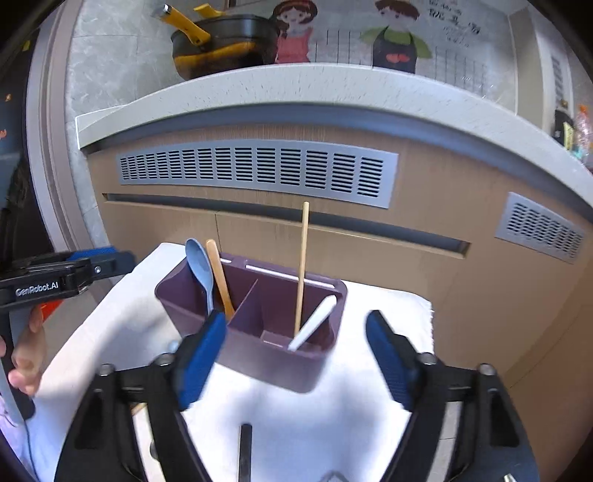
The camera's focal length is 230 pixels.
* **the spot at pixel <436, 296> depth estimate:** 13.6 inches.
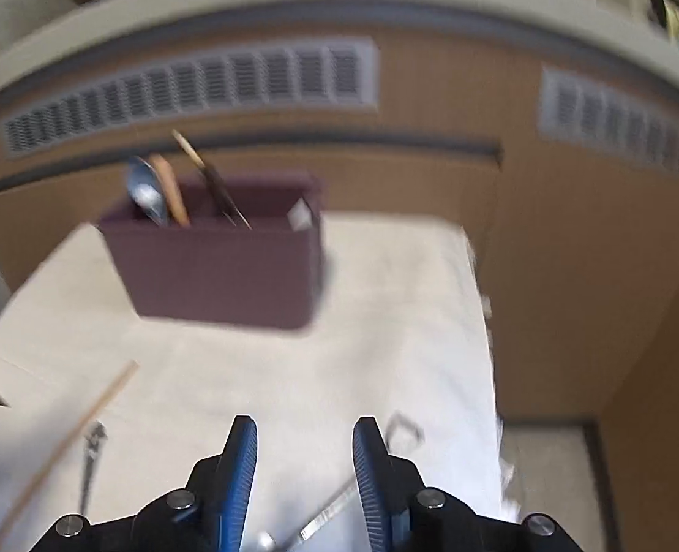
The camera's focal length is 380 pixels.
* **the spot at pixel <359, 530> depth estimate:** 7.0 inches.
